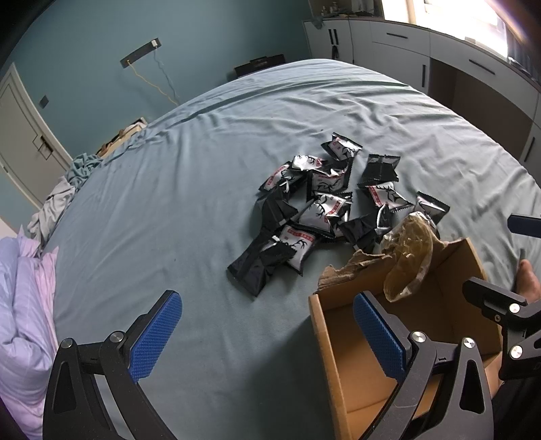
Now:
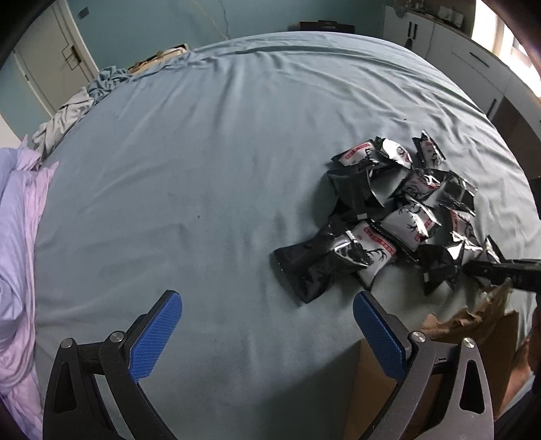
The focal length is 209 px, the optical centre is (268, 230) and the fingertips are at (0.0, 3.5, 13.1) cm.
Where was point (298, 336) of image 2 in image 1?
[258, 324]
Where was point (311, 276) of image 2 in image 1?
[255, 275]
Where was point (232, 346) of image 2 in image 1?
[213, 344]
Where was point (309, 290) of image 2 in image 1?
[256, 287]
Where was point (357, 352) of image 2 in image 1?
[310, 325]
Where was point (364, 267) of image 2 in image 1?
[290, 257]
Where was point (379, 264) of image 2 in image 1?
[302, 251]
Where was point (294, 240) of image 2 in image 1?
[240, 255]
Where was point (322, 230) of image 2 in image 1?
[254, 242]
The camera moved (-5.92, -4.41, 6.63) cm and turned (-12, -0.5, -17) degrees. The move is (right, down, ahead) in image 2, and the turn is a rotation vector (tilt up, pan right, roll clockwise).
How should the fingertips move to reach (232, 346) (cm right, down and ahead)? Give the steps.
Same point in image 1: (213, 344)
Lens distortion: large, but it has little effect on this depth
Corrected for the turn = (213, 344) rotated by (12, 0.5, 17) degrees = (197, 274)
Parallax in y = 274 - 346 = -72 px
Pixels from centre = 274 - 230 = 44 px
Depth = (focal length * move down - pixels from centre * move ahead) / parallax = (209 * (-4.41) - 44 * 6.63) / (-72) = (-921.69 - 291.72) / (-72) = -1213.41 / (-72) = 16.9 cm
Right of the camera ≈ -3.3 cm
Down from the camera ≈ 10.7 cm
From the fingertips = (right, down, depth) - fingertips = (-3.3, 10.7, 16.9) - (0.0, 3.5, 13.1) = (-3.3, 7.2, 3.8) cm
Would closing now pinch that exact spot? no
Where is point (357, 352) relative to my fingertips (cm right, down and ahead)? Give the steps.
Same point in image 1: (310, 325)
Lens distortion: too large to triangulate
Estimated depth ≈ 15.4 cm
Right of the camera ≈ 8.2 cm
Down from the camera ≈ 11.1 cm
From the fingertips = (right, down, depth) - fingertips = (8.2, 11.1, 15.4) - (0.0, 3.5, 13.1) = (8.2, 7.6, 2.3) cm
Would closing now pinch that exact spot? no
